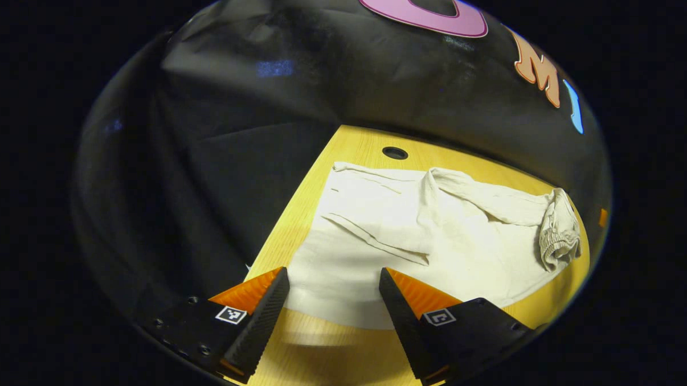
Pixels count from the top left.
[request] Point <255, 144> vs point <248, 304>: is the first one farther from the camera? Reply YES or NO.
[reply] YES.
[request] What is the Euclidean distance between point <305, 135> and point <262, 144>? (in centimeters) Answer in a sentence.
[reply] It comes to 6.4 cm.
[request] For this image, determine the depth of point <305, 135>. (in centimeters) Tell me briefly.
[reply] Estimated at 24.7 cm.
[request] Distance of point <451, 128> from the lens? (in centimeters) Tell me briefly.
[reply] Looks like 21.6 cm.
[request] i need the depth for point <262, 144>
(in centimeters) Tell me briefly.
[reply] Close to 23.3 cm.
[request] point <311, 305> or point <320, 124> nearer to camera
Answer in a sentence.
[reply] I'd say point <311, 305>.
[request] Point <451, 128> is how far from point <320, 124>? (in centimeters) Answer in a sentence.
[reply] I'd say 19.1 cm.
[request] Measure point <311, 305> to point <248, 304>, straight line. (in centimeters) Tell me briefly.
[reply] Close to 5.8 cm.
